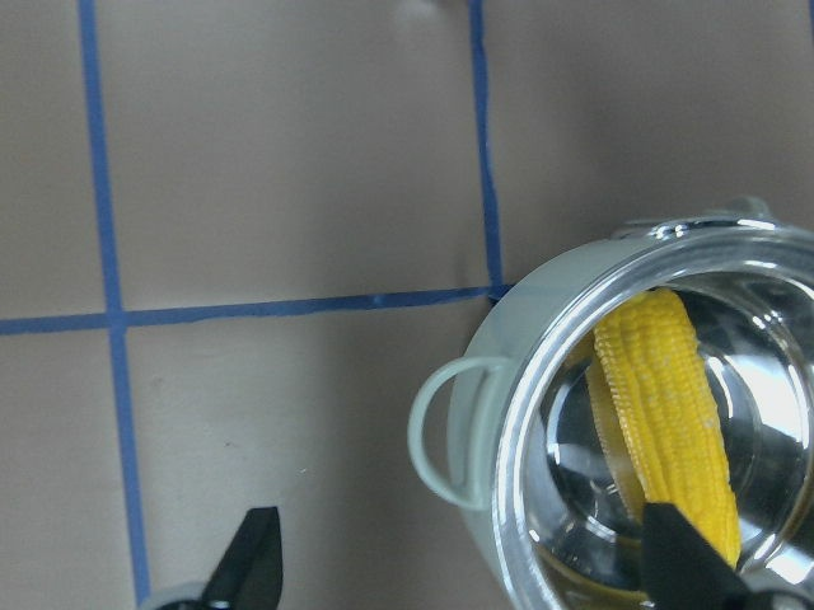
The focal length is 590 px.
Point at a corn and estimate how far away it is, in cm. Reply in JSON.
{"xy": [654, 409], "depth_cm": 33.0}
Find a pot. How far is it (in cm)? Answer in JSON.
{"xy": [586, 562], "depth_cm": 35.2}
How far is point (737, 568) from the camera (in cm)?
36.0
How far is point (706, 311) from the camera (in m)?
0.37
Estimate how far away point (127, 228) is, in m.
0.38
